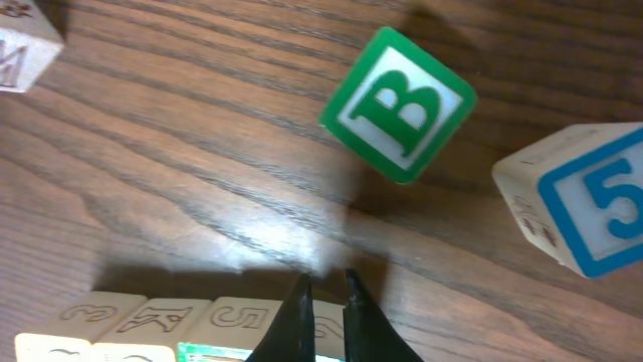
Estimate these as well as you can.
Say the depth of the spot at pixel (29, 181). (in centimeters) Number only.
13.8
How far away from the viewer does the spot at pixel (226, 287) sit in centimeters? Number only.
13.1
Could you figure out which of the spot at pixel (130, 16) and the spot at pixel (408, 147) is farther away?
spot at pixel (130, 16)
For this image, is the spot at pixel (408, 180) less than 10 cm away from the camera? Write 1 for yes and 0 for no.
1
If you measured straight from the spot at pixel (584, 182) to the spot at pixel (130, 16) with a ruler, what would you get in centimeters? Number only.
15.5
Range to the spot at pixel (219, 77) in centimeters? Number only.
11.9
